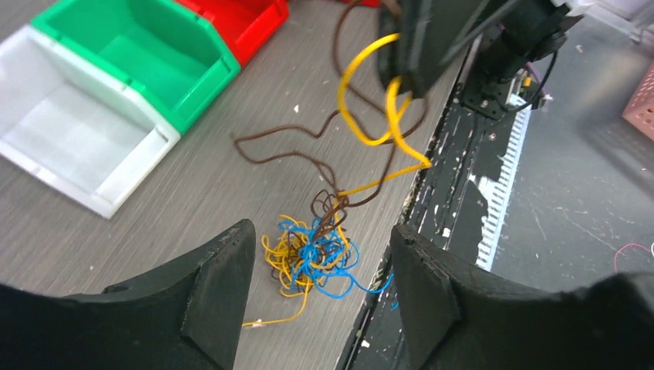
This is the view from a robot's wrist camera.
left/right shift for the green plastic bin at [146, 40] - Left 24.5 cm.
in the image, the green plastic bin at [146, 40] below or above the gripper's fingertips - Above.
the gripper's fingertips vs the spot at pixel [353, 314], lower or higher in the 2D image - Higher.
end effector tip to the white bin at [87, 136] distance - 38.6 cm.
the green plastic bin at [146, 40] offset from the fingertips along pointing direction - 36.3 cm.
